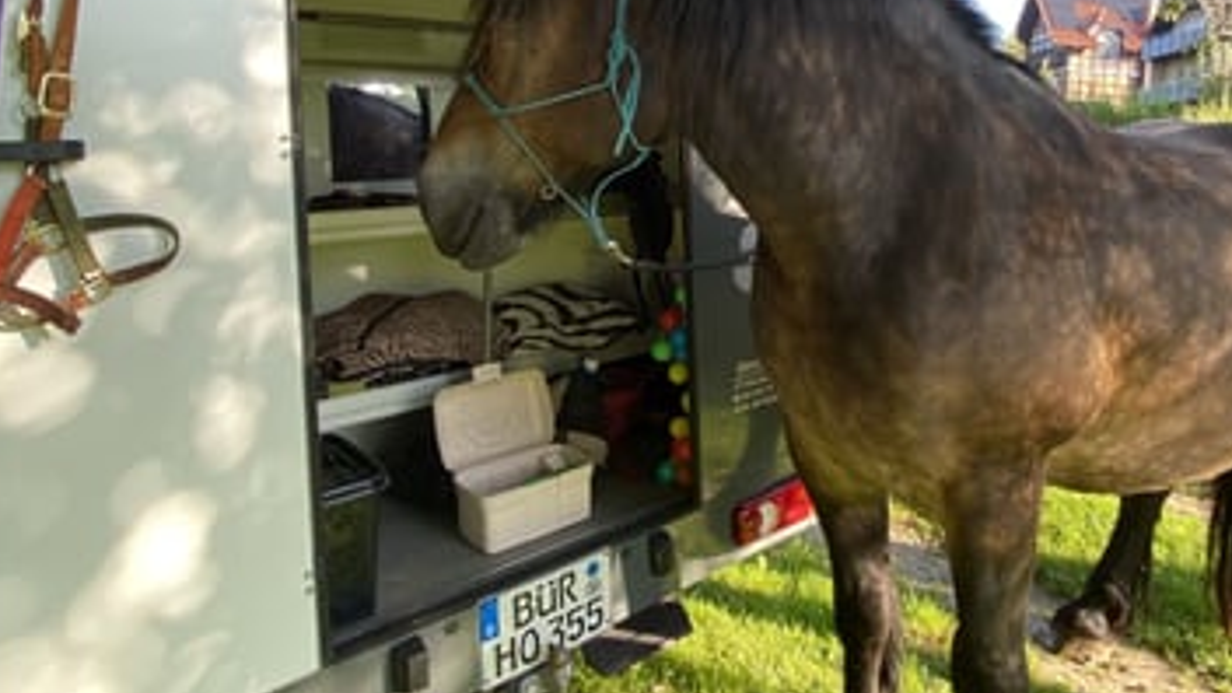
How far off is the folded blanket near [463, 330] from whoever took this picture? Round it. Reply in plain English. About 3.2 meters from the camera.
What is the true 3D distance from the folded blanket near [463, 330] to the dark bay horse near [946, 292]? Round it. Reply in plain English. Approximately 1.6 meters.
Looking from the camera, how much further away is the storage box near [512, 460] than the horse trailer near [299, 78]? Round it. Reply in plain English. My estimate is 0.8 meters.
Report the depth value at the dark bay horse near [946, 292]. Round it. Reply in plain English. Close to 2.1 meters.
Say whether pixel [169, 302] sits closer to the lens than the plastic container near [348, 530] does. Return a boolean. True
